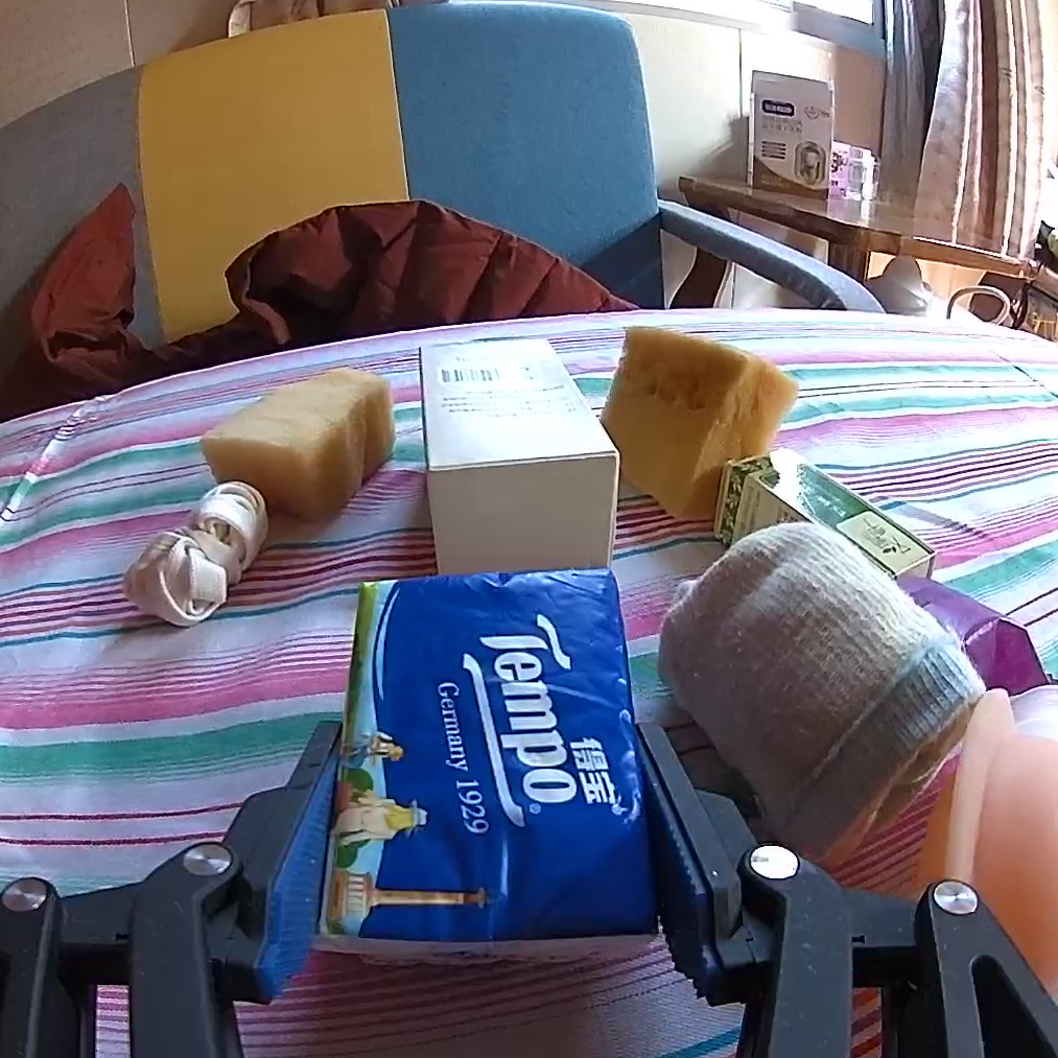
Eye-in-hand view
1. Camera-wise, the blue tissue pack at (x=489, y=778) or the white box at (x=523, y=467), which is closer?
the blue tissue pack
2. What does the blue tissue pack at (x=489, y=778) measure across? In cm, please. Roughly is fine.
5 centimetres
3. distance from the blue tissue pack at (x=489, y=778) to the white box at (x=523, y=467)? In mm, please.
89 millimetres
